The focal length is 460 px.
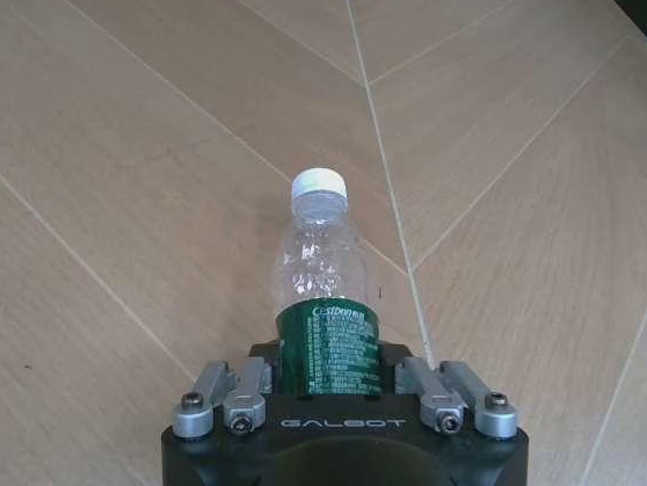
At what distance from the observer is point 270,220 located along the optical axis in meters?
0.30

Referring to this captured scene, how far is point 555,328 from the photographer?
1.001 ft

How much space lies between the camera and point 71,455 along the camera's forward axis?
7.73 inches

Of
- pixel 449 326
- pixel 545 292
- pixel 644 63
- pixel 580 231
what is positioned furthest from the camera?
pixel 644 63

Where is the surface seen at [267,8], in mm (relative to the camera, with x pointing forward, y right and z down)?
(458, -57, -236)

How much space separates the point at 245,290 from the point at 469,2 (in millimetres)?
502

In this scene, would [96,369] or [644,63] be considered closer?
[96,369]

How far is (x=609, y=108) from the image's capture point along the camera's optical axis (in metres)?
0.49

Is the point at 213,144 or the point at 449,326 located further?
the point at 213,144

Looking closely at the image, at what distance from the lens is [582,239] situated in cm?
36.2

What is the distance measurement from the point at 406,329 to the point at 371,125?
0.18m

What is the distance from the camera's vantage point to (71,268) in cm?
24.6

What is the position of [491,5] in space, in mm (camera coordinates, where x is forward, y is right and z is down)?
(580, 210, -299)

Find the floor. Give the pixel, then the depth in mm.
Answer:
(114, 179), 290 mm

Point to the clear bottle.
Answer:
(322,300)

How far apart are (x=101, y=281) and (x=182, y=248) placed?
0.05 m

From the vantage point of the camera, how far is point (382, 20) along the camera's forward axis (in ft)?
1.62

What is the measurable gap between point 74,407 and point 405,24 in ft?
1.57

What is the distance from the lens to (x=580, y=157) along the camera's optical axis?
1.401 ft
